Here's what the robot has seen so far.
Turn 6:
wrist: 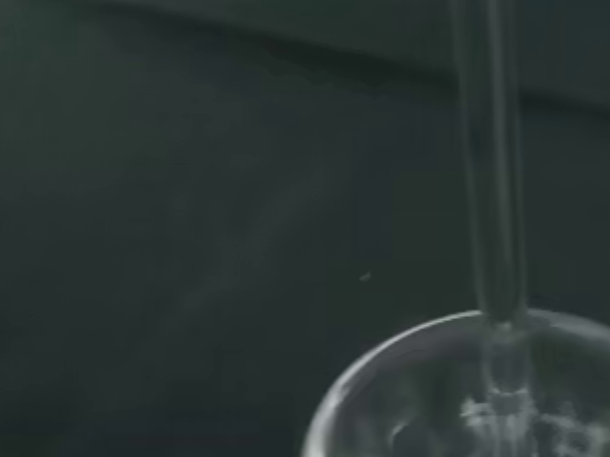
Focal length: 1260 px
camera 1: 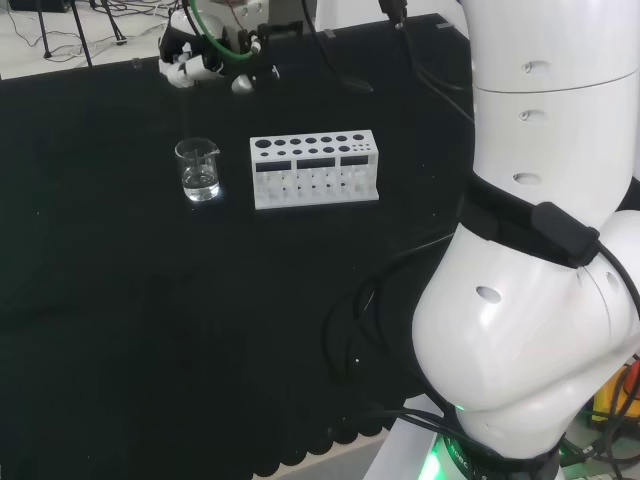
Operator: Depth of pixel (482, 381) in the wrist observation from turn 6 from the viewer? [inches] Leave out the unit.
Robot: 9.8
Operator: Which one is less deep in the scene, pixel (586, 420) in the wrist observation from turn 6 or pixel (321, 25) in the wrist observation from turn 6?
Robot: pixel (586, 420) in the wrist observation from turn 6
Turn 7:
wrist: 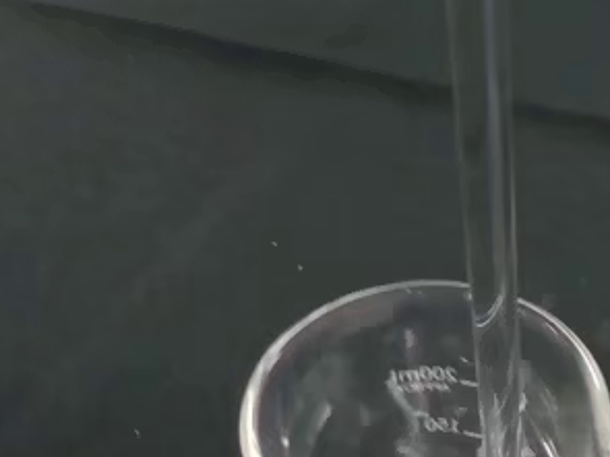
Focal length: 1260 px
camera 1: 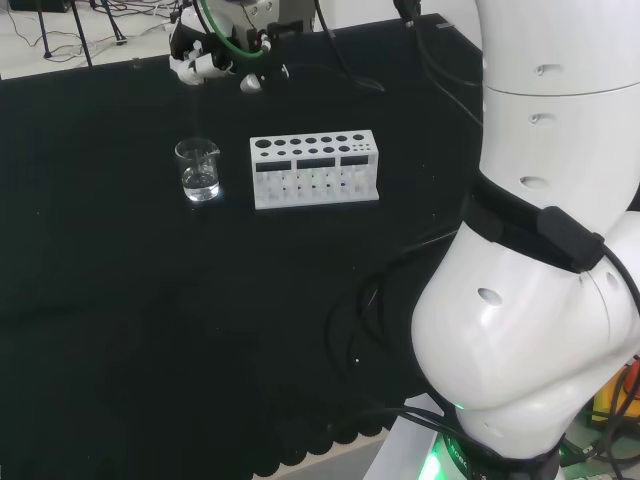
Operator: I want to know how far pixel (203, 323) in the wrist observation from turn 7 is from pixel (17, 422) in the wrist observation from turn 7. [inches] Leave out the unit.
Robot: 2.5
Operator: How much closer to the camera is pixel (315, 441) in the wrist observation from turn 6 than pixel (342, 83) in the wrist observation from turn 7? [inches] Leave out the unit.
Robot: 10.0
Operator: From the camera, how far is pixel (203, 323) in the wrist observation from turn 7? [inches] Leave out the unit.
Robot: 15.3
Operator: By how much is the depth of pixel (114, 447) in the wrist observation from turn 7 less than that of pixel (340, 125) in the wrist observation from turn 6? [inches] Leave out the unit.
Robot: 3.6
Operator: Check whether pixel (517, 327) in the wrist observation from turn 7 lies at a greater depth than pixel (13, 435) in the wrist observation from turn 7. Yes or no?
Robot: no
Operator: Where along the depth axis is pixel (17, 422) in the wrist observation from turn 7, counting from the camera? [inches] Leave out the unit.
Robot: 14.5
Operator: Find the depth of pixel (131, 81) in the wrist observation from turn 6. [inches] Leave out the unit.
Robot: 19.2
